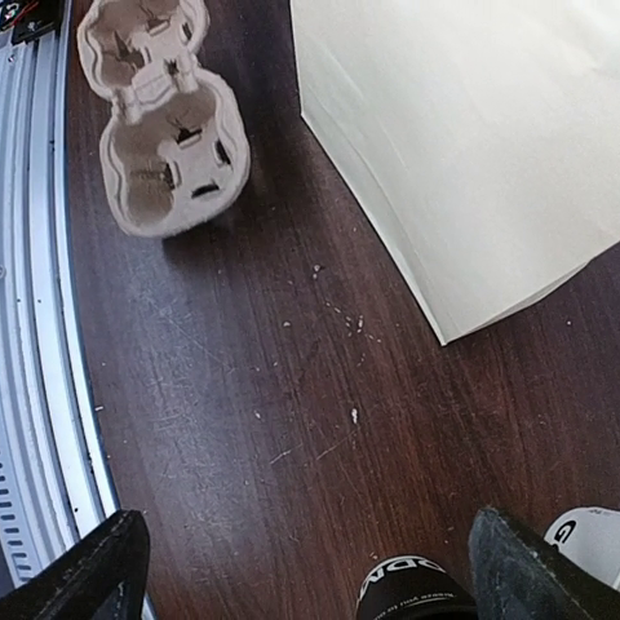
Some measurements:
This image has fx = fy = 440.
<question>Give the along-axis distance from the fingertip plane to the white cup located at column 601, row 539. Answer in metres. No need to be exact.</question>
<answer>About 0.06 m</answer>
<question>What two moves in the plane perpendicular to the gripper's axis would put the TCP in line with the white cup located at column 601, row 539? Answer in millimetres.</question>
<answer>175 mm right, 116 mm down</answer>
